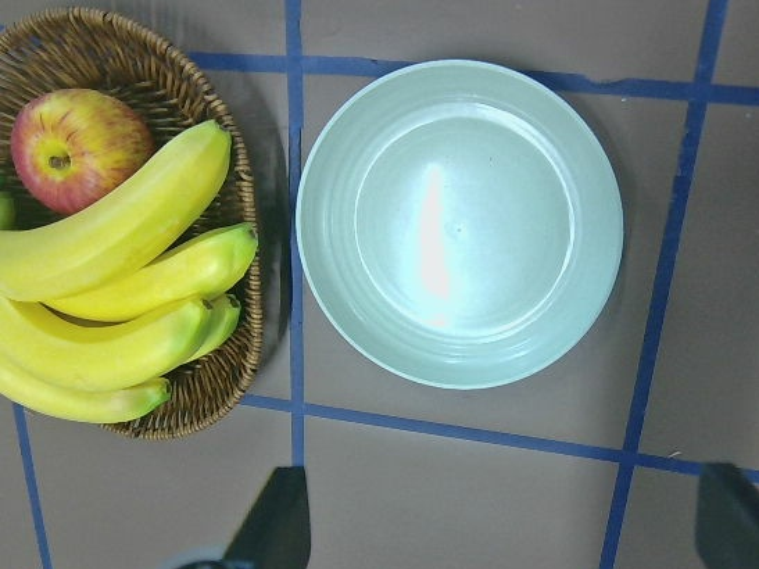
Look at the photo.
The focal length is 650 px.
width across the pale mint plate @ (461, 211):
19 cm
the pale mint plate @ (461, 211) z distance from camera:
40 cm
